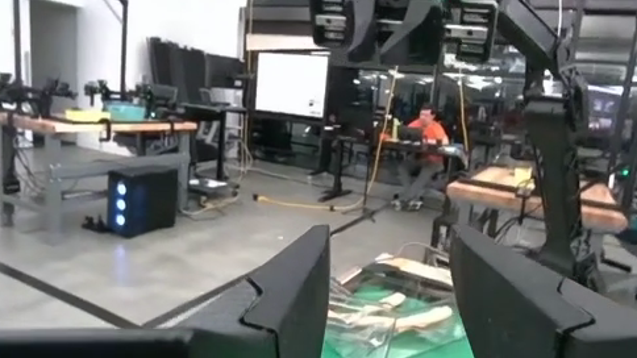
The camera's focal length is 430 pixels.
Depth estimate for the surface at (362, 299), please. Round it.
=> roughly 0.7 metres
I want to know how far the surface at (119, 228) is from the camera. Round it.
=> roughly 3.2 metres
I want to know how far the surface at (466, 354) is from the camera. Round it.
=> roughly 0.6 metres
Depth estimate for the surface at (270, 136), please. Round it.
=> roughly 5.9 metres
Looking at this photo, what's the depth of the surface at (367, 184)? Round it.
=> roughly 4.8 metres
